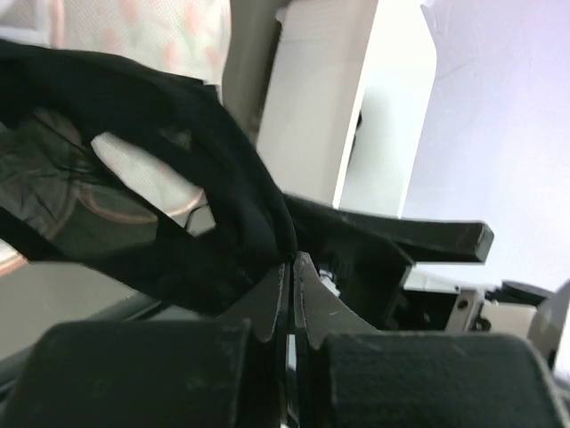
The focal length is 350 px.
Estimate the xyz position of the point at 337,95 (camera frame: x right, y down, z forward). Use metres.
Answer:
(0.055, -0.138, 0.404)

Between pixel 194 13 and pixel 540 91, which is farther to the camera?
pixel 540 91

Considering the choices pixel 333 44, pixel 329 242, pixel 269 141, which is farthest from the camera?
pixel 269 141

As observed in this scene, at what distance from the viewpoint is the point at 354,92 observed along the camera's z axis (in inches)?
15.24

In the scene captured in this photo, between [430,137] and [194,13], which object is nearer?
[194,13]

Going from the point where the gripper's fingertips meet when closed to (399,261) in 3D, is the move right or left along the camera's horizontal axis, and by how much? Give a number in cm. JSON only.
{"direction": "right", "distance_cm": 6.3}

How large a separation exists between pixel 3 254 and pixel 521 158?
838 millimetres

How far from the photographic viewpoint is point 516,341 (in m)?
0.034

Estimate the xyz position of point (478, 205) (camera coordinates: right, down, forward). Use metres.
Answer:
(0.423, -0.020, 0.772)

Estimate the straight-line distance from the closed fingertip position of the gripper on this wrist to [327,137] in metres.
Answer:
0.284

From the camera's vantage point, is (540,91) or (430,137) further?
(430,137)

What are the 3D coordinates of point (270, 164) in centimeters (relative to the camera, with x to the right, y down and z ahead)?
(-2.6, -6.7, 46.7)

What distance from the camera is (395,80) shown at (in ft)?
2.011

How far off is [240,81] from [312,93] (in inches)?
3.98

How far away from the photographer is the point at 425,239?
0.185 m

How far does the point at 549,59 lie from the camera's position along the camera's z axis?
651mm

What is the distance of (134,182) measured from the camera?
36.5cm

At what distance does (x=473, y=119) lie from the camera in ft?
2.447

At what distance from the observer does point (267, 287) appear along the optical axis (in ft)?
0.333

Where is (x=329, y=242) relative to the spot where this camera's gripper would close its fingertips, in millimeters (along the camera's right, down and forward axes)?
(25, -1, 79)

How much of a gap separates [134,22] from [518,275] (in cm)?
82.6

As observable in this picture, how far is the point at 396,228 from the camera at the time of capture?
198 mm

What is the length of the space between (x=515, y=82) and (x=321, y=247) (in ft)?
2.258

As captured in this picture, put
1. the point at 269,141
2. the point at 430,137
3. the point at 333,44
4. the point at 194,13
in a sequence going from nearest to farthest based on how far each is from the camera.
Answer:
1. the point at 194,13
2. the point at 333,44
3. the point at 269,141
4. the point at 430,137

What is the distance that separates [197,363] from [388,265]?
0.193 metres

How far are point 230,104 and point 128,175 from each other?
0.545 ft

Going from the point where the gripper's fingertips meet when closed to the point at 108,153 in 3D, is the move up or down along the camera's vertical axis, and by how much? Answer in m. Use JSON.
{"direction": "up", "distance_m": 0.078}
